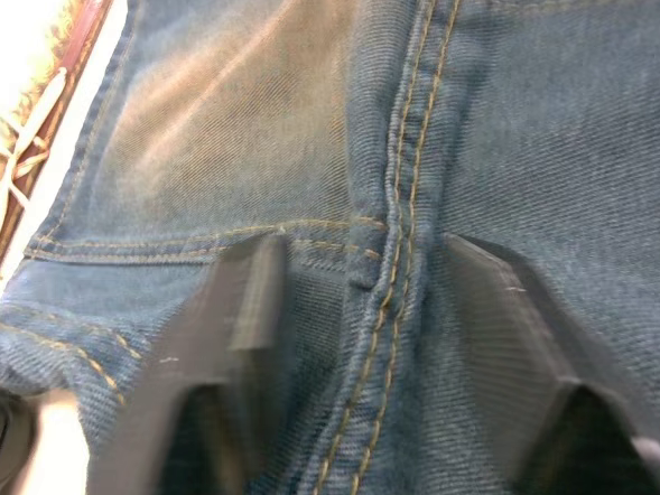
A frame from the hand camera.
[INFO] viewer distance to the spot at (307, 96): 12.6 cm
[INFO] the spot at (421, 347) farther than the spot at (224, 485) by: 2.5 cm
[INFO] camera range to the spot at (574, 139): 9.0 cm
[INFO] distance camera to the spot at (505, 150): 9.6 cm
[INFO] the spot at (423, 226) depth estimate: 9.4 cm
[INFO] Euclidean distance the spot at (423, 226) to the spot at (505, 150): 2.5 cm
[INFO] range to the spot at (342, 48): 11.9 cm
